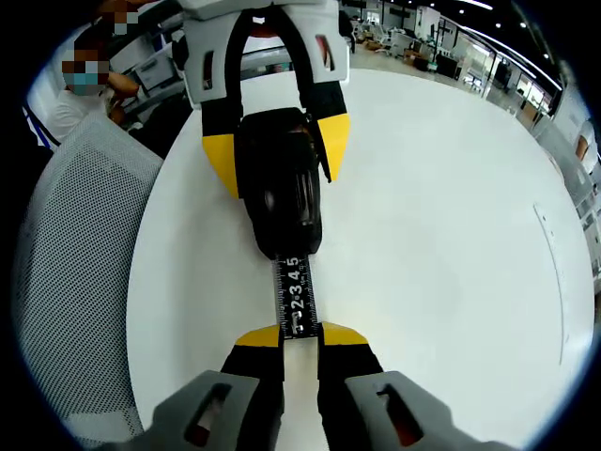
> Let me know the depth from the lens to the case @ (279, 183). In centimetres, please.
9.9 centimetres
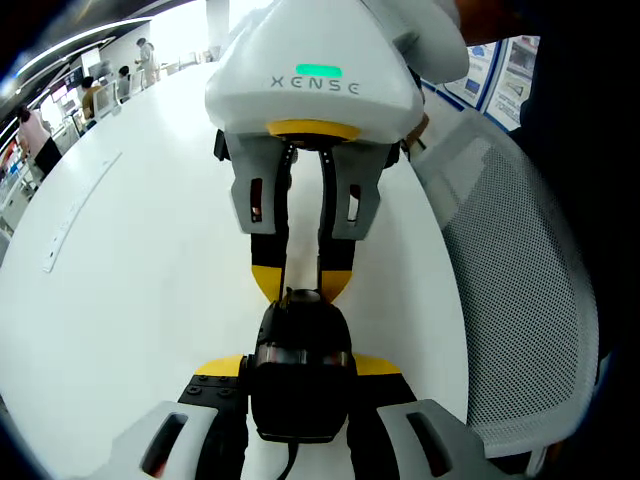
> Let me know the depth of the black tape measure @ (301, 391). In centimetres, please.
7.3 centimetres
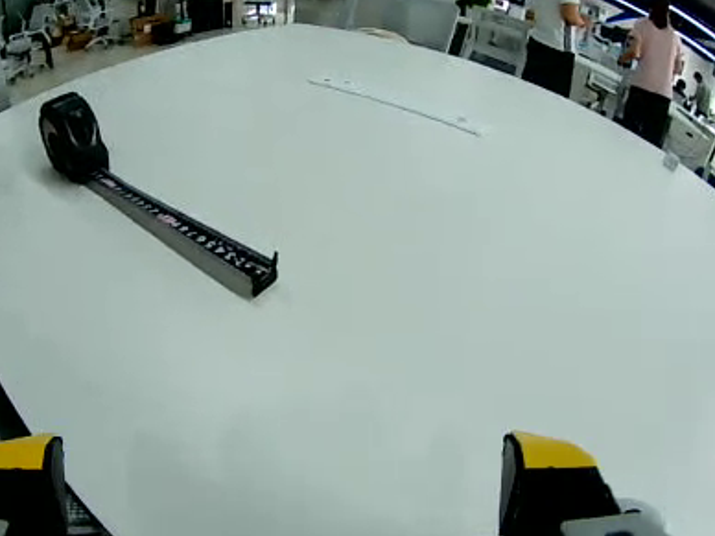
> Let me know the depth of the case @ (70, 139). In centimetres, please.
28.4 centimetres
